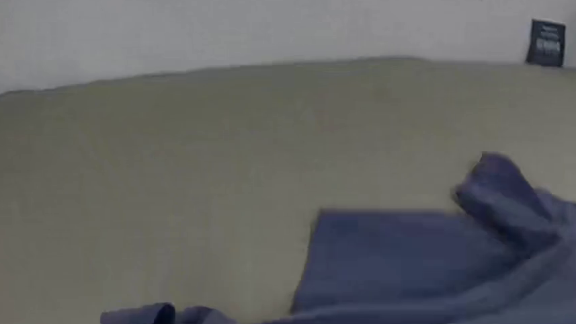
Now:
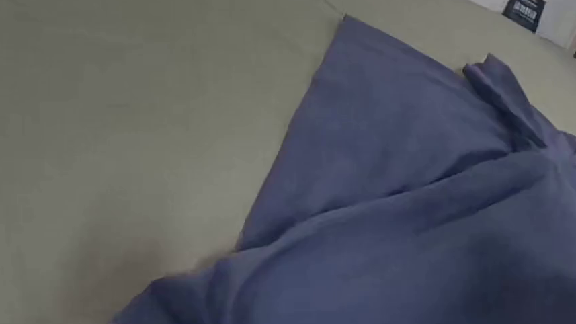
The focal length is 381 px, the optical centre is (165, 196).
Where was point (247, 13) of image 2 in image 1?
[234, 286]
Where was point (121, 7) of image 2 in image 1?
[94, 316]
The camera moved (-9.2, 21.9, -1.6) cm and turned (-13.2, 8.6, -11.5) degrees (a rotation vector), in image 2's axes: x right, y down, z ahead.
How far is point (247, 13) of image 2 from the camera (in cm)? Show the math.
In image 1: (234, 286)
Lens distortion: too large to triangulate
Estimated depth ≈ 39.8 cm
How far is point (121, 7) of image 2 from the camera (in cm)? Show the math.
In image 1: (94, 316)
Lens distortion: too large to triangulate
Estimated depth ≈ 38.1 cm
